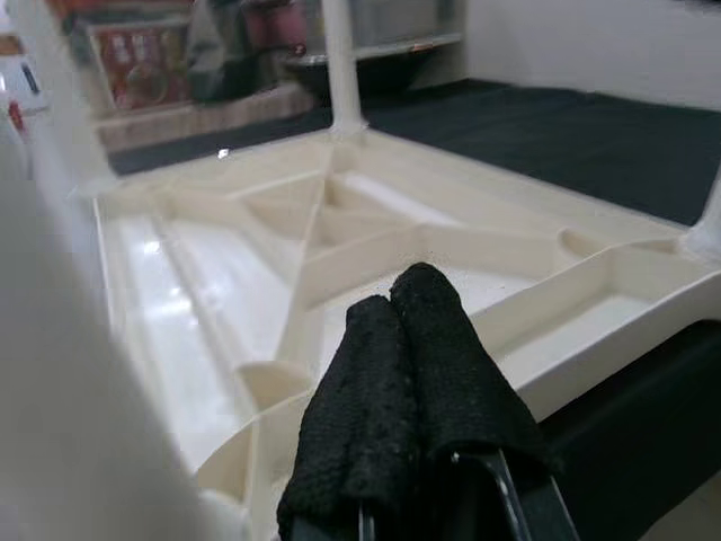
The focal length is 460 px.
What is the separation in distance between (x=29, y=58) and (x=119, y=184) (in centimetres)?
12.7

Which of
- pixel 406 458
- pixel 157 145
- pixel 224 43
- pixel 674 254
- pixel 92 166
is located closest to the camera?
pixel 406 458

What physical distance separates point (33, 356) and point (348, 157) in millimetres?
507

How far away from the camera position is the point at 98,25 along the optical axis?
916mm

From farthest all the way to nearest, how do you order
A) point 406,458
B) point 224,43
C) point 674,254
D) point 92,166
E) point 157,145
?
point 224,43 > point 157,145 > point 92,166 > point 674,254 > point 406,458

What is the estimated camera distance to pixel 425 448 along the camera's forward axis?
57 mm

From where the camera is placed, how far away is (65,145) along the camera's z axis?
428 mm

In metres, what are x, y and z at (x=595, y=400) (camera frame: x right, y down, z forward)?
(0.119, 0.067, 0.232)

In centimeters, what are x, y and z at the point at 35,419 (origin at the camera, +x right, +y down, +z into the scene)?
(-5.9, 2.7, 8.2)

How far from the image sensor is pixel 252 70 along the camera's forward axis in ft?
3.550

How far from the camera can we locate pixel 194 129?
3.392ft

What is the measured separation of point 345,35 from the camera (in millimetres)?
527

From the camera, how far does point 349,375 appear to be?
0.219 feet

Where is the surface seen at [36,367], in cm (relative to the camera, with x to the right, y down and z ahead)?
(-5.7, 1.7, 7.9)

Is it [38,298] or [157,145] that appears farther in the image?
[157,145]

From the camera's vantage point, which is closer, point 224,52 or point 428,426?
point 428,426

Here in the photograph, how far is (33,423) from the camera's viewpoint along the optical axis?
82mm

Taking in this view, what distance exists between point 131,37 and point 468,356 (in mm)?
1122

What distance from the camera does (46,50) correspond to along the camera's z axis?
39.7cm

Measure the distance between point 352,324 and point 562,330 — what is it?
21.9cm

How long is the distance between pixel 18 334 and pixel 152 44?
1.083 metres

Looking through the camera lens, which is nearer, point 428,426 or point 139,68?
point 428,426

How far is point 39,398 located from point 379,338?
6.2 centimetres
